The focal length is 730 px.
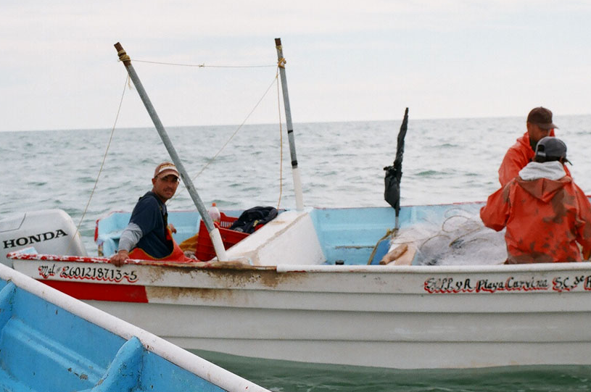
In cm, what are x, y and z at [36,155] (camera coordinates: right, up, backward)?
(-1380, 218, -3930)

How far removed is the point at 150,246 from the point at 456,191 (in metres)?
14.2

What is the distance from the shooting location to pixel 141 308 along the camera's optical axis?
6169 millimetres

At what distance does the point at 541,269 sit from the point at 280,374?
2256mm

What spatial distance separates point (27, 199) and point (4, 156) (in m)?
20.4

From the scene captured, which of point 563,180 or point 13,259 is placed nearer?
point 563,180

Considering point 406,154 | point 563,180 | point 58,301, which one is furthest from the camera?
point 406,154

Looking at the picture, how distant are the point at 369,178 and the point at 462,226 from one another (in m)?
15.5

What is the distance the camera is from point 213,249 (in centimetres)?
706

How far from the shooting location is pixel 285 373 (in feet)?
19.7

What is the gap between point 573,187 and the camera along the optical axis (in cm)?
521

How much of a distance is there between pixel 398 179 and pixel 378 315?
2057 mm

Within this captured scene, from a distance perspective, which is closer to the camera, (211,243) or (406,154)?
(211,243)

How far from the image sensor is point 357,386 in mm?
5760

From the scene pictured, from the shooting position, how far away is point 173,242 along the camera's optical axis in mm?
6308

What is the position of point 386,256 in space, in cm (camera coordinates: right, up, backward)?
(83, -55, -664)

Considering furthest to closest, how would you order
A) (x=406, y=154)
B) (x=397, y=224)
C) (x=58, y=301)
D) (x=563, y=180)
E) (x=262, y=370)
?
(x=406, y=154) → (x=397, y=224) → (x=262, y=370) → (x=563, y=180) → (x=58, y=301)

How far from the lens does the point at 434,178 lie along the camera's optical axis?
2220 cm

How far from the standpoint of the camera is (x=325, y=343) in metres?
5.92

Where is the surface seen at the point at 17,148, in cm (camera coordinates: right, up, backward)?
(-1852, 321, -4922)

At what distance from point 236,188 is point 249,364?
1500cm

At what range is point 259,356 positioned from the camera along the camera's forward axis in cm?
609

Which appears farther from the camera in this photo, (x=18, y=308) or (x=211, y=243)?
(x=211, y=243)
